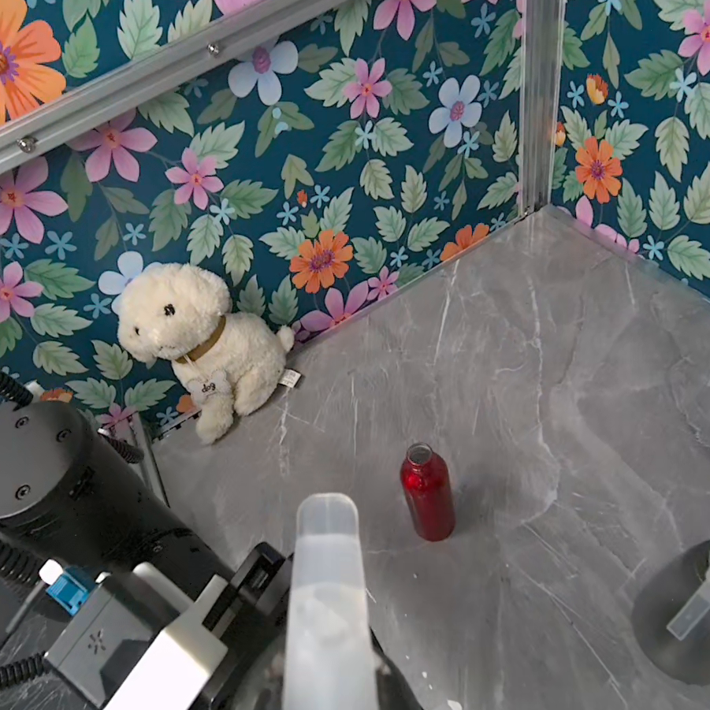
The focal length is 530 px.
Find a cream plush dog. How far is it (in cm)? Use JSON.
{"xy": [181, 325], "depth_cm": 65.4}
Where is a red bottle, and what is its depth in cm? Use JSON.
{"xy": [423, 472], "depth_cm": 50.0}
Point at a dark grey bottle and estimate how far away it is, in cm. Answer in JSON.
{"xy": [701, 659], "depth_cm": 41.8}
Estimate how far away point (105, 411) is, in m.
0.786
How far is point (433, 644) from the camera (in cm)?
51.8
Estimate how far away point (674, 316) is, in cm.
66.4
